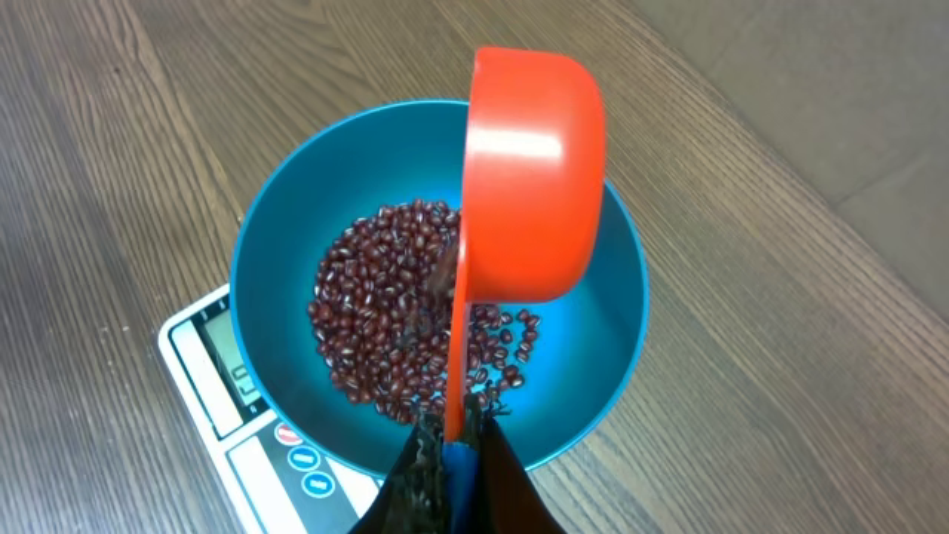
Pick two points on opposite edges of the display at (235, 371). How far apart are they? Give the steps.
Physical span ≈ 5.2 cm
Edge pixels: (215, 316), (248, 405)
Apparent span = √((248 − 215)² + (405 − 316)²) = 95 px
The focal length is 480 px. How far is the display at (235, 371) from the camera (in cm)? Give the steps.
Distance = focal length × physical span / apparent span = 480 × 5.2 / 95 = 26.3 cm
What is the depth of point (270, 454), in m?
0.237
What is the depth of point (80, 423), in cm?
24.8
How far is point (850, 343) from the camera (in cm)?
31.5
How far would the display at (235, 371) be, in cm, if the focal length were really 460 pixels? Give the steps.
Distance = focal length × physical span / apparent span = 460 × 5.2 / 95 = 25.2 cm
